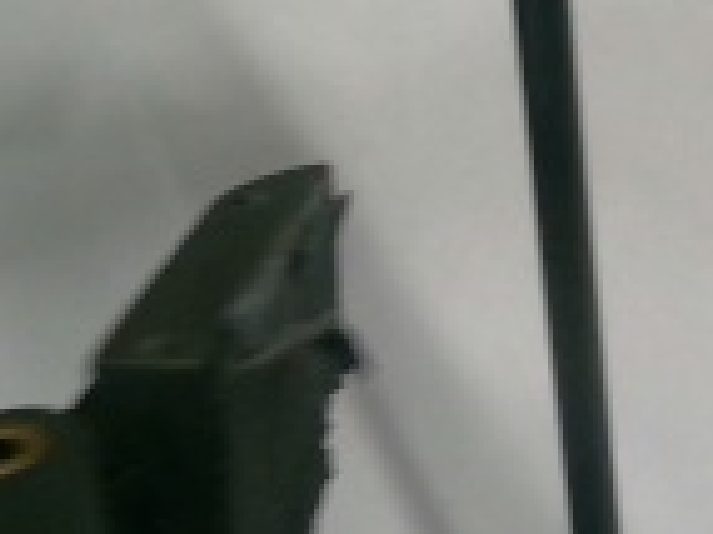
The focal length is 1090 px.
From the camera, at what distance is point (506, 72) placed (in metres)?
0.272

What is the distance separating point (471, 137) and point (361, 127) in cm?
3.0

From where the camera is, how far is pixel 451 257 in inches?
9.62

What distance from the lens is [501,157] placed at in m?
0.256

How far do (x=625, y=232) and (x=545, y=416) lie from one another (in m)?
0.047

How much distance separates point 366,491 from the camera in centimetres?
21.9

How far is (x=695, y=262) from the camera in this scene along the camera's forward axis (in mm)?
222

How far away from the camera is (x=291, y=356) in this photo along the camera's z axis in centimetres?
8.9

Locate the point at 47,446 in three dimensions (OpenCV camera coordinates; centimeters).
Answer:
(-2.0, 1.2, 7.7)

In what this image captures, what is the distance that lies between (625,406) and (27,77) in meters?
0.209

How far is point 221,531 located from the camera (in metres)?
0.079

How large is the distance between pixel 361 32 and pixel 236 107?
3.9 centimetres

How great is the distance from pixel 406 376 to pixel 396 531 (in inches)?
1.32

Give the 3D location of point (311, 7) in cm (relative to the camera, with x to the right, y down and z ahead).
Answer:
(-1.2, -7.4, 31.1)

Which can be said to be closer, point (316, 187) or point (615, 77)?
point (316, 187)

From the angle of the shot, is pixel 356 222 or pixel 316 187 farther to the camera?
pixel 356 222

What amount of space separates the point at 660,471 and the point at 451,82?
0.392ft

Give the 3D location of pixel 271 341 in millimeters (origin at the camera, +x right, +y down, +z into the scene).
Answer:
(-6, 6, 85)

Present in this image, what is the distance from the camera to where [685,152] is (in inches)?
9.41

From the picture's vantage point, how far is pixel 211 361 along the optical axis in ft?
0.251
